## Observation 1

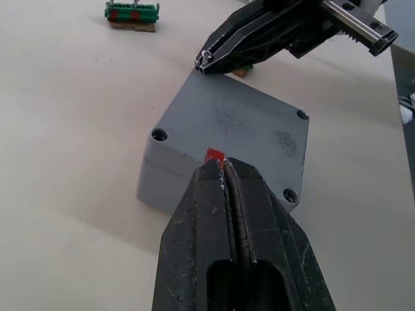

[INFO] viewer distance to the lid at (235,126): 158 millimetres
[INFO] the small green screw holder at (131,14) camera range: 261 millimetres
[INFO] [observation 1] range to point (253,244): 60 millimetres
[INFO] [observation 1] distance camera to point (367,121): 306 millimetres
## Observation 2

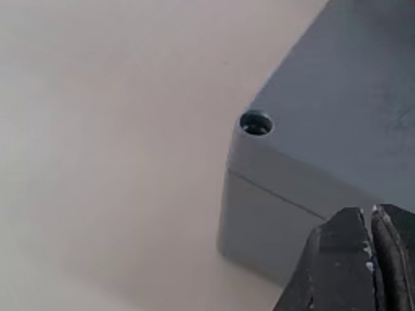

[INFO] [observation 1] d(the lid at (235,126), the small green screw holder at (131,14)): 172 millimetres
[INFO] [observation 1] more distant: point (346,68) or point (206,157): point (346,68)
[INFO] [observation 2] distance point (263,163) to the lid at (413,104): 44 millimetres
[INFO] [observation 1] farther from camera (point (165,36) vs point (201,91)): point (165,36)
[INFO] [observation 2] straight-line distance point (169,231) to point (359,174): 71 millimetres
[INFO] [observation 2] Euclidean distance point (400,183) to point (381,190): 6 millimetres
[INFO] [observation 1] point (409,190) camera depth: 268 millimetres
